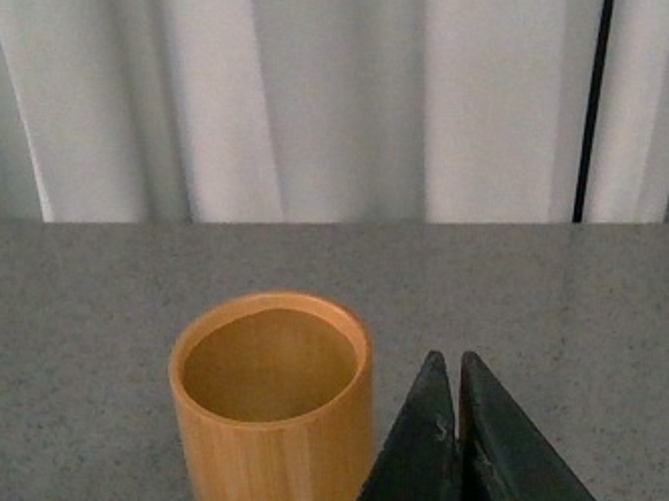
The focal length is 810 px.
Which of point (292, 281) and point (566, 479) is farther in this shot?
point (292, 281)

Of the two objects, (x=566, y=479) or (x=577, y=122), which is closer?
(x=566, y=479)

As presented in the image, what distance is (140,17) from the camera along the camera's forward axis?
59.9 centimetres

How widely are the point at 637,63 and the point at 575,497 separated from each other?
1.769ft

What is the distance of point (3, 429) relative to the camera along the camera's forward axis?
47.3cm

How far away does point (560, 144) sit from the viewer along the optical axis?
23.56 inches

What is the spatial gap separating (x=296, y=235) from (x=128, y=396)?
7.68 inches

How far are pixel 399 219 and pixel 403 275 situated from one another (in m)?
0.106

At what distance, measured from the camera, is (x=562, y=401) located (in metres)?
0.470

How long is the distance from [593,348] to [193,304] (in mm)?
267

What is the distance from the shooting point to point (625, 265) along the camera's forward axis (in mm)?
580

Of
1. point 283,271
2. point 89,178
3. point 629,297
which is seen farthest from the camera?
point 89,178

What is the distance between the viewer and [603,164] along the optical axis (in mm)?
612

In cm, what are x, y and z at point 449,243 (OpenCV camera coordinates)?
(8.8, -0.6, 61.1)

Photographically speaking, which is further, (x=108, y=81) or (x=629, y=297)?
(x=108, y=81)

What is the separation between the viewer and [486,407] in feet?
0.286

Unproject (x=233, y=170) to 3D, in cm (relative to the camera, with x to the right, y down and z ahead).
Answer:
(-7.8, -6.2, 62.3)

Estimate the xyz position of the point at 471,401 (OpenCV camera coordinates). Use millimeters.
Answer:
(15, 16, 88)

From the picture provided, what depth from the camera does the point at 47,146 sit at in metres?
0.618

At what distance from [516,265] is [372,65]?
0.183m

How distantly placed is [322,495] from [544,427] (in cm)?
18.3

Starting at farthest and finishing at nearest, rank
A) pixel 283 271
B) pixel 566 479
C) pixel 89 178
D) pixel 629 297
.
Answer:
pixel 89 178 > pixel 283 271 > pixel 629 297 > pixel 566 479

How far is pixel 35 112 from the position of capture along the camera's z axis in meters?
0.600
